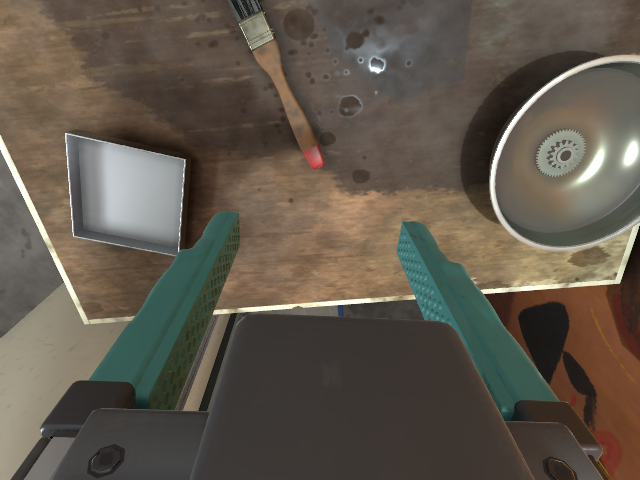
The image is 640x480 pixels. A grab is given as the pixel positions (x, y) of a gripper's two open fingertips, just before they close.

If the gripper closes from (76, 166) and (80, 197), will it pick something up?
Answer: No

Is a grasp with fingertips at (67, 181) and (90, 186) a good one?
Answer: Yes

